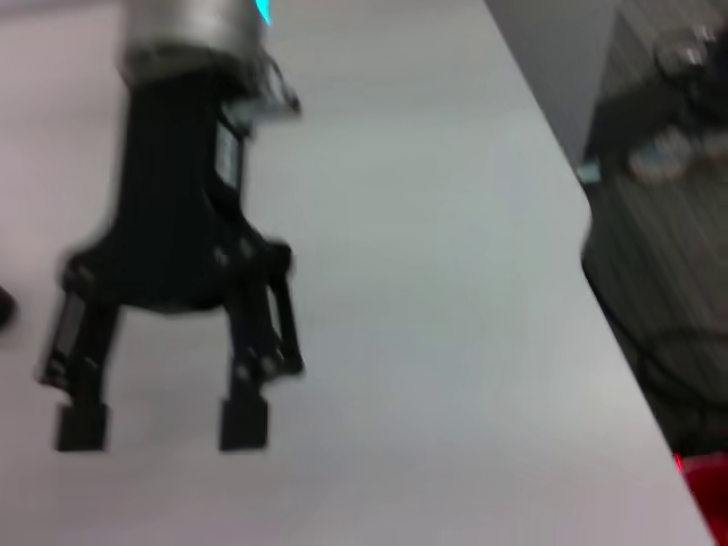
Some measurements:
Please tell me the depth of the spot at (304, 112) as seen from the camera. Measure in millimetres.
~539 millimetres.
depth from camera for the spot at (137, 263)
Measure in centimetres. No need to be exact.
~25 centimetres.
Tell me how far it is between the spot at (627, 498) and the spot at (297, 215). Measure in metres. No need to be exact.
~0.26 metres.
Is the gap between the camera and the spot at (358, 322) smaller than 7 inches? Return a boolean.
False
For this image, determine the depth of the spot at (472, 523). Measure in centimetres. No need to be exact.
~32 centimetres.
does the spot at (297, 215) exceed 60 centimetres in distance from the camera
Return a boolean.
False
